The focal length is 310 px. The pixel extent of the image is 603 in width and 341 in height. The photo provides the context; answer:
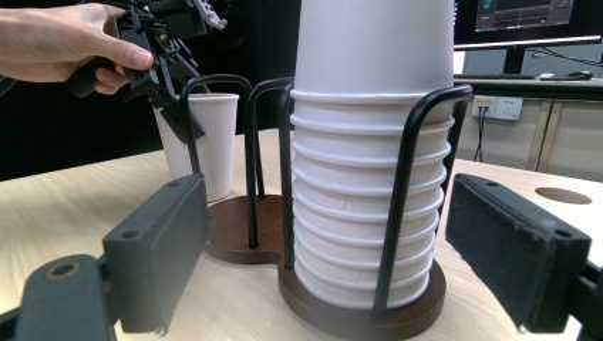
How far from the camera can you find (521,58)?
59.41 inches

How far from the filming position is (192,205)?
93mm

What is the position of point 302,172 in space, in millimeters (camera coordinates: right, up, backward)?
(1, -1, -164)

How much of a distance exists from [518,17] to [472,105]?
1.730 ft

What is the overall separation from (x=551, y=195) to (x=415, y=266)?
11.32 inches

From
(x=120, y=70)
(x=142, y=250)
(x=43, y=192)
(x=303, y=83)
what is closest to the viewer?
(x=142, y=250)

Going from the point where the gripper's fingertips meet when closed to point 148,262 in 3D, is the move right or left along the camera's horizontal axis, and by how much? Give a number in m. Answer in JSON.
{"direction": "left", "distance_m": 0.043}

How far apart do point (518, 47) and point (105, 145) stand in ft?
5.783

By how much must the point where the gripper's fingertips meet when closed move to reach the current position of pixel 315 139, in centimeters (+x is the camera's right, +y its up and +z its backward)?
(-0.2, 2.3, -3.8)

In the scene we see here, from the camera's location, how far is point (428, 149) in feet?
0.470

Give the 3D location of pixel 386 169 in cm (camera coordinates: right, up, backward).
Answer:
(3.9, 0.1, -13.9)

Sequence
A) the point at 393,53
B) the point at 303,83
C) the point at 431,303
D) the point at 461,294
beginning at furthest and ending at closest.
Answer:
1. the point at 461,294
2. the point at 431,303
3. the point at 303,83
4. the point at 393,53

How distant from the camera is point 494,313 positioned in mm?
177

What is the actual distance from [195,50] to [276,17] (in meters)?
0.405

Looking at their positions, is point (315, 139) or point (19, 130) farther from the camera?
point (19, 130)

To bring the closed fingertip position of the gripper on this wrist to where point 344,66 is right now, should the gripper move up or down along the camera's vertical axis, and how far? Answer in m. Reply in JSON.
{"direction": "up", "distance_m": 0.053}

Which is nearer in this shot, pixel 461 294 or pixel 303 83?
pixel 303 83

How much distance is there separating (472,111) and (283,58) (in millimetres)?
887

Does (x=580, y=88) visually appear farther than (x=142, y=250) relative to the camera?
Yes

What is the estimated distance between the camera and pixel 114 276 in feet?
0.226

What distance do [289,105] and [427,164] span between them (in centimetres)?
8.0

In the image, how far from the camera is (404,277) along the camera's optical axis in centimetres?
16.2

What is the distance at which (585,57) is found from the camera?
4.465 feet

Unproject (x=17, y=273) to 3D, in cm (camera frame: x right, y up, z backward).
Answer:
(-19.8, -7.2, -21.5)

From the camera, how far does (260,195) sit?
1.006 feet

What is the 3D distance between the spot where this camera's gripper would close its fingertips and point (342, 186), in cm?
3.5

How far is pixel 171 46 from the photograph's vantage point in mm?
305
